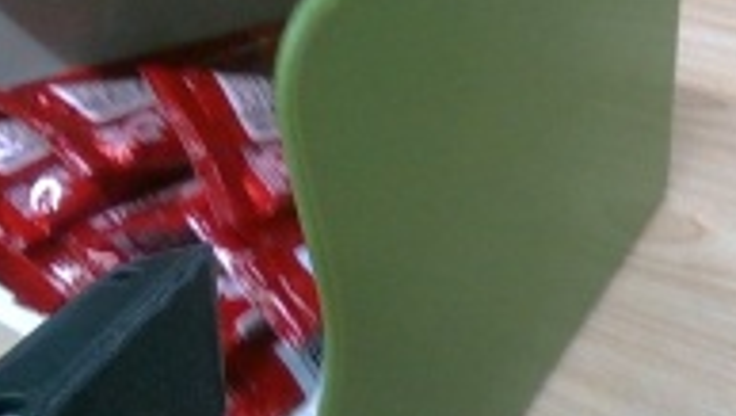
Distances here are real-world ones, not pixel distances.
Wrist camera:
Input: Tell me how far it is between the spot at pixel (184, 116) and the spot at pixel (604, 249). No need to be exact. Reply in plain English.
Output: My estimate is 11 cm.
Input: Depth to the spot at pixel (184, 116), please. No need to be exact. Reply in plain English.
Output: About 19 cm from the camera.
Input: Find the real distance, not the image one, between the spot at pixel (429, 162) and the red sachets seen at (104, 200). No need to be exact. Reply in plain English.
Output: Roughly 8 cm.
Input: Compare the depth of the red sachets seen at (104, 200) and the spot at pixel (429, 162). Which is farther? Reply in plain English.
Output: The red sachets seen at (104, 200) are further away.
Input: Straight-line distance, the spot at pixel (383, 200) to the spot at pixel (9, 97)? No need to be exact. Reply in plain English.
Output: Estimated: 11 cm.
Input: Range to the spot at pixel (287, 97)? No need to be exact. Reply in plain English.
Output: The spot at pixel (287, 97) sits about 10 cm away.
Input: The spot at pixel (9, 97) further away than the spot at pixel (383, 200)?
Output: yes
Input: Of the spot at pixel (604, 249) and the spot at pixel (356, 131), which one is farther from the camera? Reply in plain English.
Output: That's the spot at pixel (604, 249).
